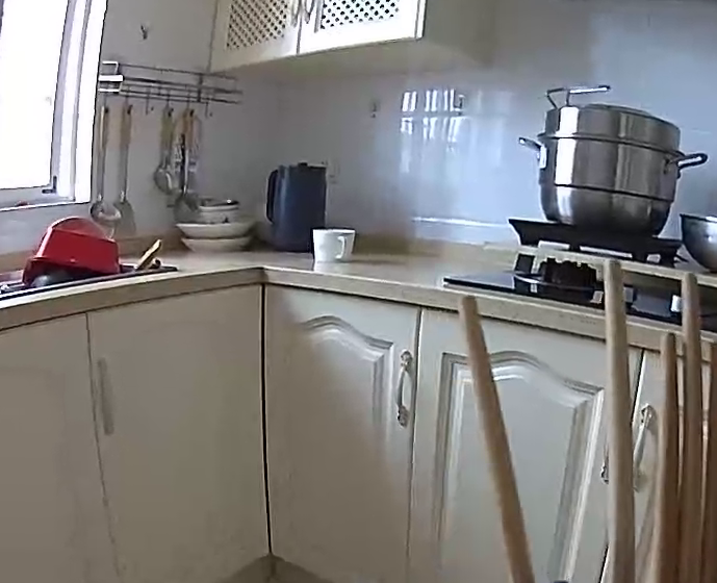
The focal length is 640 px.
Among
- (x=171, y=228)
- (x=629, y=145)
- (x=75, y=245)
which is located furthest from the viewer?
(x=171, y=228)

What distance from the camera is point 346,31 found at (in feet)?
5.054

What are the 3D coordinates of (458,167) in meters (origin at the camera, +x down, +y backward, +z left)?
(-0.346, -1.726, -0.262)

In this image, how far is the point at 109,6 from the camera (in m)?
1.569

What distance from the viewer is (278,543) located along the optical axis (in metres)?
1.475

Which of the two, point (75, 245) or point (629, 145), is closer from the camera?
point (629, 145)

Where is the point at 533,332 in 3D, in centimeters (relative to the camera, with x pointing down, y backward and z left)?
(6.3, -101.3, -28.2)

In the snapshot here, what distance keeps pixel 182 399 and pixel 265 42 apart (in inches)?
40.82

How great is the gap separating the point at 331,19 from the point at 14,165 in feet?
2.937

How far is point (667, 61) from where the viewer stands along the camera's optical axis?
1.337m

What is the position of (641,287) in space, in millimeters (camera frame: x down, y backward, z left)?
(-21, -1042, -486)

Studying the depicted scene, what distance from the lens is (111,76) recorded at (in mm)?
1602

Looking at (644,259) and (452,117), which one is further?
(452,117)

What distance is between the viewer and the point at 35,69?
153.3 cm

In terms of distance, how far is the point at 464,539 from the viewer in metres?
1.135

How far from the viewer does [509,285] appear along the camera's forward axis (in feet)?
3.767

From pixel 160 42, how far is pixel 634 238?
1.389 metres

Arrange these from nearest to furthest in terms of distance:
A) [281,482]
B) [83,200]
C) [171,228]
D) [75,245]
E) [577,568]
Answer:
[577,568] → [75,245] → [281,482] → [83,200] → [171,228]

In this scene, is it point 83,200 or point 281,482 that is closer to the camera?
point 281,482

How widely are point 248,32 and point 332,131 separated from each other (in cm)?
42.4

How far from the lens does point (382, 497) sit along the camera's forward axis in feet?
4.103

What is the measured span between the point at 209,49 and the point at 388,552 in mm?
1520

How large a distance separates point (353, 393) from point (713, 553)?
1151mm
